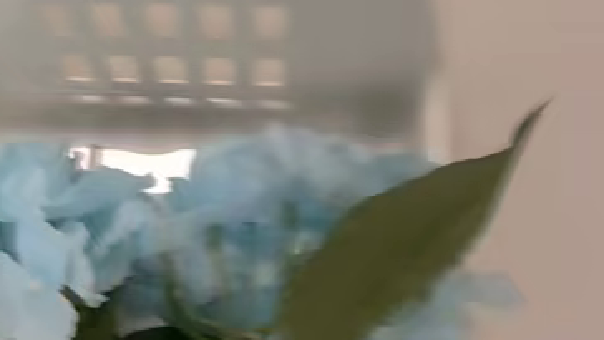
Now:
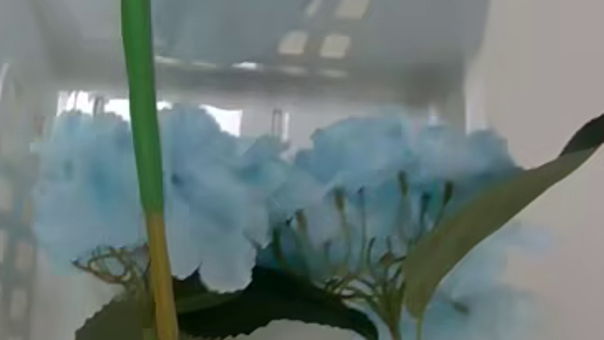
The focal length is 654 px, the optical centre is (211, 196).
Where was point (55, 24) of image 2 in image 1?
out of view
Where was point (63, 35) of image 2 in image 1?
out of view
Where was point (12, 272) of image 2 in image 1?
out of view
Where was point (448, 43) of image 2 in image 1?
[399, 62]
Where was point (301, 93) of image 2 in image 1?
[236, 129]
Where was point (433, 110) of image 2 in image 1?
[396, 141]
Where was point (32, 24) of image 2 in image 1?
out of view
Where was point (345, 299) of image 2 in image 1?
out of view
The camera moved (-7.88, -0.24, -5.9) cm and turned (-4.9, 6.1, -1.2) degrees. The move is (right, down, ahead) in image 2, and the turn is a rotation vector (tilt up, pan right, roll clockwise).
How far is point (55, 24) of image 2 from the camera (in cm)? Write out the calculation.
Match in image 1: out of view, so can't triangulate
Depth ≈ 36.7 cm
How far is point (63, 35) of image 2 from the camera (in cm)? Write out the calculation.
Match in image 1: out of view, so can't triangulate
Depth ≈ 37.7 cm
